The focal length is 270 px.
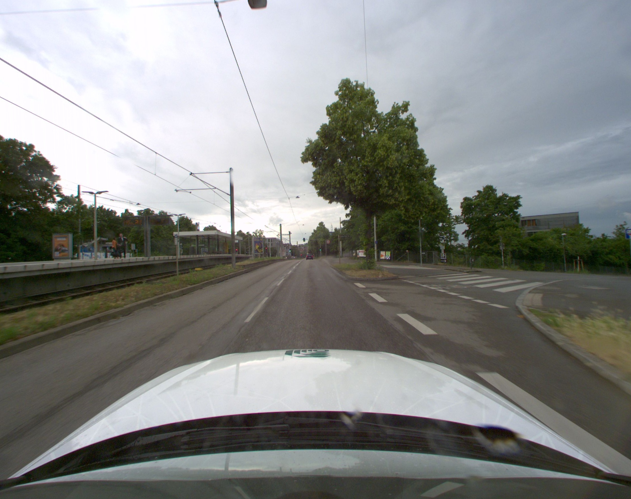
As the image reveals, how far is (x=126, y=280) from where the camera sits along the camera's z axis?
12752mm

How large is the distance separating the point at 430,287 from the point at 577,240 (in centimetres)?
4917

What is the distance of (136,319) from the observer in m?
6.03

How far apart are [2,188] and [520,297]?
136 ft

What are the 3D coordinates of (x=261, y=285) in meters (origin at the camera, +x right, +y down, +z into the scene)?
(-2.38, 1.54, 11.80)

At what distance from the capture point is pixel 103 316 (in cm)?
595

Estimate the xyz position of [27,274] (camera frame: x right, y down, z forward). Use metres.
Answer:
(-9.87, 0.86, 8.82)

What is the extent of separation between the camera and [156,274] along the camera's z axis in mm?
15718

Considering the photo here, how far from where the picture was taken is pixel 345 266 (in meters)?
20.7

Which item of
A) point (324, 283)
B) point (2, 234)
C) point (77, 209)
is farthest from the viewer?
point (77, 209)

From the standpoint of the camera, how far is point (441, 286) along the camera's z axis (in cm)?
1081

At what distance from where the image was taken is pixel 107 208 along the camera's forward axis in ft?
240

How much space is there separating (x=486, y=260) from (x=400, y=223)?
39.6 ft

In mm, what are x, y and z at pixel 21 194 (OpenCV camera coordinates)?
(-31678, -5874, 27586)

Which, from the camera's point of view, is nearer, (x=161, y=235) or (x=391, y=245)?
(x=391, y=245)

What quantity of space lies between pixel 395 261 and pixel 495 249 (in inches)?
579

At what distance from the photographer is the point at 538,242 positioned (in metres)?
39.1

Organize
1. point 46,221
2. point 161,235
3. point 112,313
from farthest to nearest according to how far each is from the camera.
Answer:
point 161,235 > point 46,221 > point 112,313

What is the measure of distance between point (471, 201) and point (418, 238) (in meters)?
14.3

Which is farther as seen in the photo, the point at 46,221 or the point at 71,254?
the point at 46,221

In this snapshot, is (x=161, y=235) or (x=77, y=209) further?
(x=161, y=235)

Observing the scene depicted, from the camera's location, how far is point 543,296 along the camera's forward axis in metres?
8.35

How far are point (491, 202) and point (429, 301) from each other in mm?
40787
